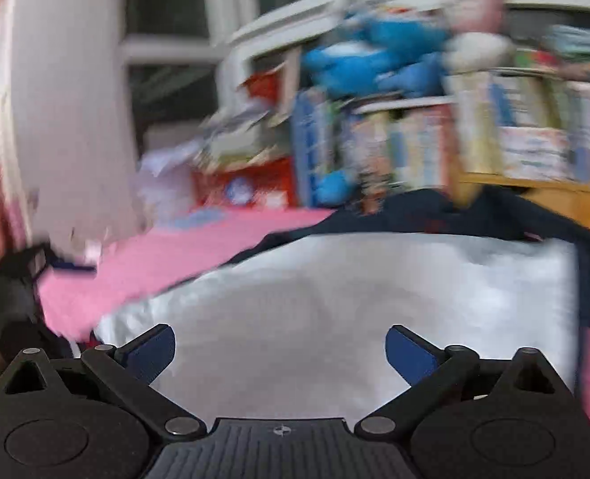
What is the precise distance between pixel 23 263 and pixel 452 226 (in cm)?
46.1

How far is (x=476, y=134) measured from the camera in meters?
0.576

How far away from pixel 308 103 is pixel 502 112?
0.419 metres

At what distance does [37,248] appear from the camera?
268 mm

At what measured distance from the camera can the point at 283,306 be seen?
1.013ft

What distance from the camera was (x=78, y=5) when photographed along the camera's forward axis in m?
0.592

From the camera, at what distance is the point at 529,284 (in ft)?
0.755

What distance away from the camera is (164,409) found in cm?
5.8

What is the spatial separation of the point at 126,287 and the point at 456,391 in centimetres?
45.9

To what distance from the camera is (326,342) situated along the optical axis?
0.258 meters

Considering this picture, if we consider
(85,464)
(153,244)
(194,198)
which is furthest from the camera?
(194,198)

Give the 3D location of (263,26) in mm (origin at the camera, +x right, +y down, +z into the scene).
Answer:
(-95, -688, 916)

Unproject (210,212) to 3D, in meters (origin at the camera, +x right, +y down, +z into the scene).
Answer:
(-0.221, -0.073, 0.857)

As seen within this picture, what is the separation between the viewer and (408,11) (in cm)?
53.8

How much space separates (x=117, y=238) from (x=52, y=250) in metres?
0.546

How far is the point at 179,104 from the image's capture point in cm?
92.8

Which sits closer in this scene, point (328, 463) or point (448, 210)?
point (328, 463)

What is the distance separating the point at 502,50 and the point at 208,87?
2.903 feet

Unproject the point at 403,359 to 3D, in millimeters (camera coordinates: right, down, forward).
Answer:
(39, 43, 110)

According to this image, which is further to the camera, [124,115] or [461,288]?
[124,115]

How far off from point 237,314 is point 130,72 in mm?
833

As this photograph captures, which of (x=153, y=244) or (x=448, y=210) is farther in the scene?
(x=153, y=244)

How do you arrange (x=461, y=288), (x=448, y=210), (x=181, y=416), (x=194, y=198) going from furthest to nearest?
(x=194, y=198) > (x=448, y=210) > (x=461, y=288) > (x=181, y=416)
